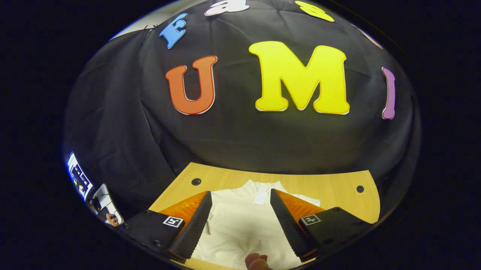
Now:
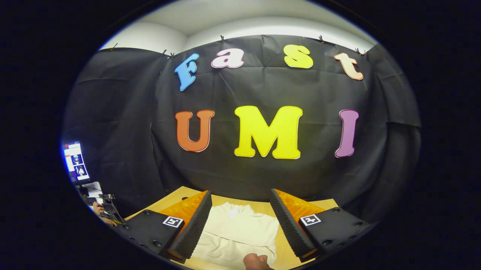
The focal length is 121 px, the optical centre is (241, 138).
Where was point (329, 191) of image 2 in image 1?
[367, 160]
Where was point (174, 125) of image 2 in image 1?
[166, 86]
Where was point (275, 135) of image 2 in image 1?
[316, 78]
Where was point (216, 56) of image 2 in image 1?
[210, 7]
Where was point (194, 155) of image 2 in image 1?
[197, 119]
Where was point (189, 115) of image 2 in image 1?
[183, 69]
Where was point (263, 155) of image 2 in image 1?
[300, 107]
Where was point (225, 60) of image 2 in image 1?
[223, 7]
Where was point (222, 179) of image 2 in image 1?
[242, 148]
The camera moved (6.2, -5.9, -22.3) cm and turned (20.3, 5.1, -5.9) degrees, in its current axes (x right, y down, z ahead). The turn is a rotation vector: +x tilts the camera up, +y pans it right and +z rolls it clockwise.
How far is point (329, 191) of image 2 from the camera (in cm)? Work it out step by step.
Match in image 1: (367, 160)
Lens distortion: too large to triangulate
Depth ≈ 57.5 cm
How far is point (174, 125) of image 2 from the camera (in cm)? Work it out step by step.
Match in image 1: (166, 86)
Lens distortion: too large to triangulate
Depth ≈ 77.6 cm
